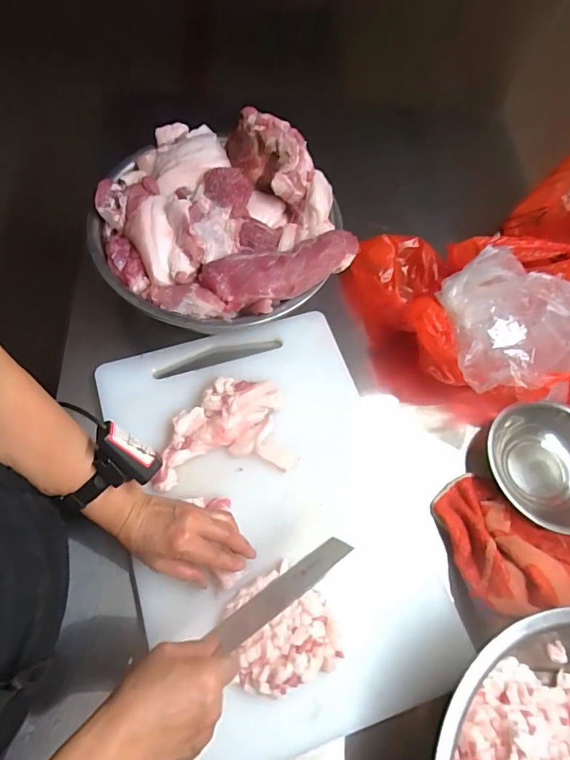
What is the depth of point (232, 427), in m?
0.532
